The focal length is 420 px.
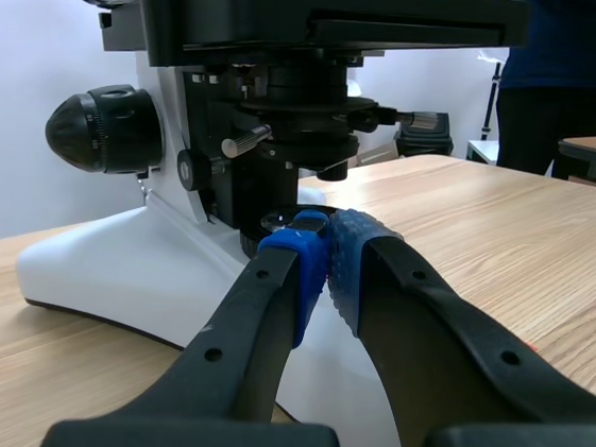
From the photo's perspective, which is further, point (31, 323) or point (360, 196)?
point (360, 196)

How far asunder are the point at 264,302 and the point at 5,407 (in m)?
0.206

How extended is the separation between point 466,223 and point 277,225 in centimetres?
30.5

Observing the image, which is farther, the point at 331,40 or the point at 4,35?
the point at 4,35

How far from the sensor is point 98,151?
0.239 meters

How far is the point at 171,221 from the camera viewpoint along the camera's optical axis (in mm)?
268

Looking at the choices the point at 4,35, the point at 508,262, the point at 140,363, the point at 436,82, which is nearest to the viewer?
the point at 140,363

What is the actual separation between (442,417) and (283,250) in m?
0.050

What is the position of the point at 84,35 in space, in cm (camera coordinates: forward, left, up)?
(108.6, 55.7, 49.1)

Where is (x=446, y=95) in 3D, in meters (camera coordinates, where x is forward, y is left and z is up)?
(1.988, -0.701, 0.607)

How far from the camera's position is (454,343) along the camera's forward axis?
71mm

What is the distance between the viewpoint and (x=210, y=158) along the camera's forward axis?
226 millimetres

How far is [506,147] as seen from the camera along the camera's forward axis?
1024mm

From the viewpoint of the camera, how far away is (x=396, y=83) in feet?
5.888

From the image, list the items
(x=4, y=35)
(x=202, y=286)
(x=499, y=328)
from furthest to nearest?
(x=4, y=35)
(x=202, y=286)
(x=499, y=328)

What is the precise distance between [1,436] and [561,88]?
108.6cm

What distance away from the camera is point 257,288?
0.087 metres

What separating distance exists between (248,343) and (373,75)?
5.844 ft

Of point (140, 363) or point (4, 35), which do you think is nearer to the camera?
point (140, 363)

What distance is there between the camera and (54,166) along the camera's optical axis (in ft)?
3.702

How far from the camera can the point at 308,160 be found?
18.2 cm

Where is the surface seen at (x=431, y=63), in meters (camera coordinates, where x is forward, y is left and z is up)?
(1.873, -0.594, 0.713)

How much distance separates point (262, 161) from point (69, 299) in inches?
6.13
